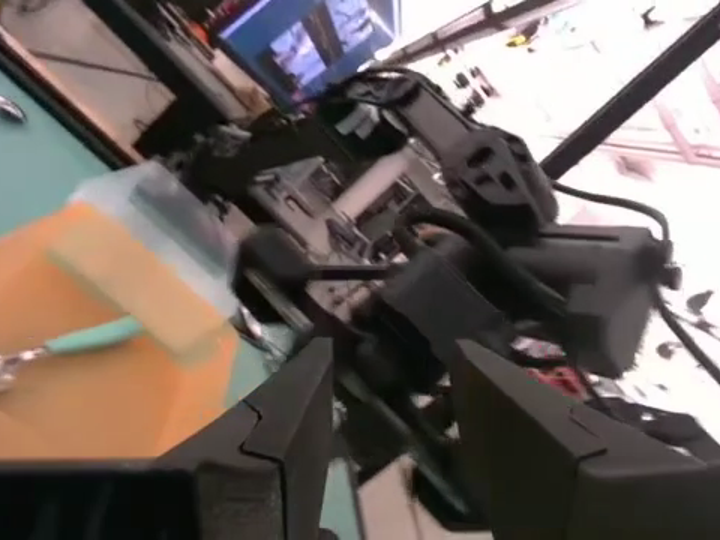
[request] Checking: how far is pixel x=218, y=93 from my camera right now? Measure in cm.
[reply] 109.4 cm
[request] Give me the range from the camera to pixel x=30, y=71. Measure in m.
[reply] 0.685 m
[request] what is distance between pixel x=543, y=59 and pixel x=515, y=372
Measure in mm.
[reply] 4945 mm
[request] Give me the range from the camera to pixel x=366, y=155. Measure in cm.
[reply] 52.8 cm
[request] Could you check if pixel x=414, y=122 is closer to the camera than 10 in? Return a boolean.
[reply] False
